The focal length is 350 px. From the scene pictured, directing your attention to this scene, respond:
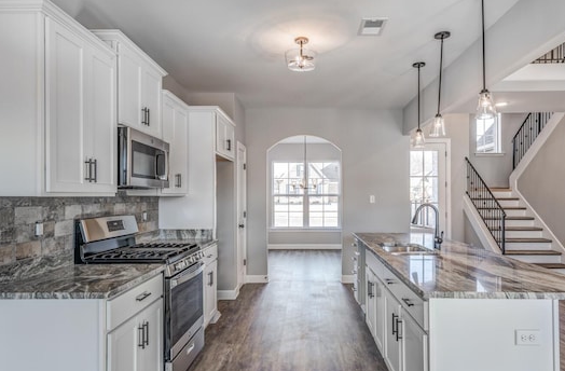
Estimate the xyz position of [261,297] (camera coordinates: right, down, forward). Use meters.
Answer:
(-0.28, 1.52, 4.68)

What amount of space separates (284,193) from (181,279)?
6.50 meters

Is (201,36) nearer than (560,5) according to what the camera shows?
No

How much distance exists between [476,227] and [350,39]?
4820 millimetres

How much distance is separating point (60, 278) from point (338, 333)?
7.98ft

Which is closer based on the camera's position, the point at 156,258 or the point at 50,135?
the point at 50,135

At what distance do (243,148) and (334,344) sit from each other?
3.13 meters

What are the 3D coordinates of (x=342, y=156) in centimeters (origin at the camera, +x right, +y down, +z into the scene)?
(98, -46, 558)

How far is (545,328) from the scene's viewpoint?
5.26 ft

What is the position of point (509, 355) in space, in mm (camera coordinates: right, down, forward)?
(1124, 841, 1614)

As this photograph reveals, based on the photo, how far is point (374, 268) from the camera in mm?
2981

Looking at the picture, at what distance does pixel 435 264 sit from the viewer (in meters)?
2.24

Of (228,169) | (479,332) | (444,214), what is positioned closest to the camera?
(479,332)

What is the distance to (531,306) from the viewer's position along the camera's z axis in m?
1.61

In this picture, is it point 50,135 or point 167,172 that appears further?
point 167,172

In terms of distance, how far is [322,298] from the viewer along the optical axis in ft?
15.0

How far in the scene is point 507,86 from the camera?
3.91m

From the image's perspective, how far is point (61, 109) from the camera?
194cm

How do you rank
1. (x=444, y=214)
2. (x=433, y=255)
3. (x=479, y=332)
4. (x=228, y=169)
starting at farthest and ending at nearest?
(x=444, y=214), (x=228, y=169), (x=433, y=255), (x=479, y=332)

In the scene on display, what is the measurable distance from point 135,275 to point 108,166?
74 cm

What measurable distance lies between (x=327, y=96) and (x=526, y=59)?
2701 mm

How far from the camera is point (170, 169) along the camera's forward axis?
11.3 feet

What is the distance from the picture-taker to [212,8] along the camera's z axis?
2.65 m
